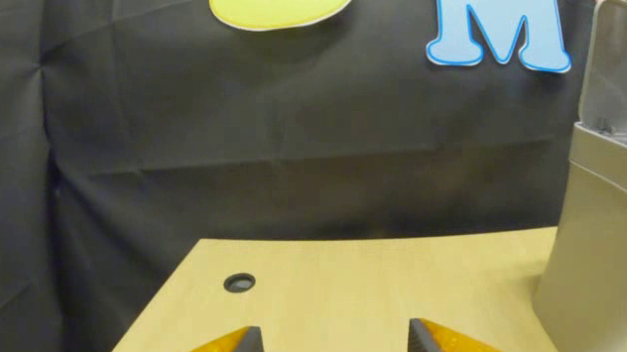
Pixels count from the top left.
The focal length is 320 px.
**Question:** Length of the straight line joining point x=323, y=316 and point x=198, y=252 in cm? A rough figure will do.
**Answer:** 33 cm

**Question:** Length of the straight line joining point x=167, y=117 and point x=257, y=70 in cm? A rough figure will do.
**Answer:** 22 cm

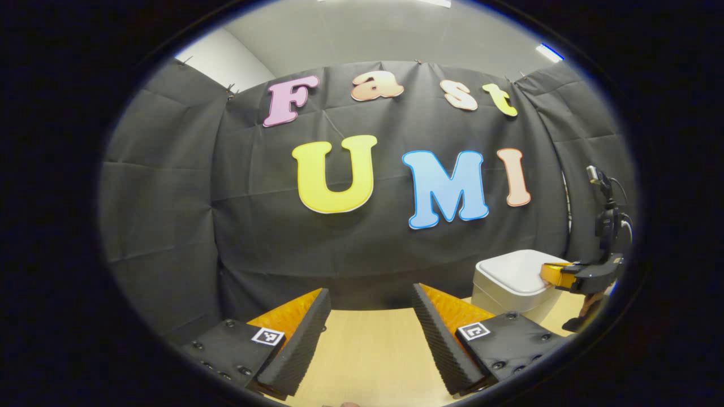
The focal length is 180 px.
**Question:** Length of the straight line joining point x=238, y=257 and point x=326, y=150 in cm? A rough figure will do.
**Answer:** 69 cm

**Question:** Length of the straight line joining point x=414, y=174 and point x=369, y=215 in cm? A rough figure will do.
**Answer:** 24 cm

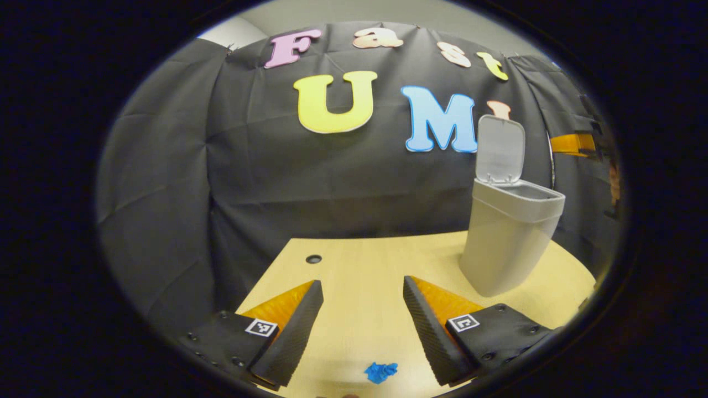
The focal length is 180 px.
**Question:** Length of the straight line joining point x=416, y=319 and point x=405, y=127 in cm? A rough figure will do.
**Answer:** 68 cm

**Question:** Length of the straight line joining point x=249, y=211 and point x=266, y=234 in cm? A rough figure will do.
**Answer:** 14 cm

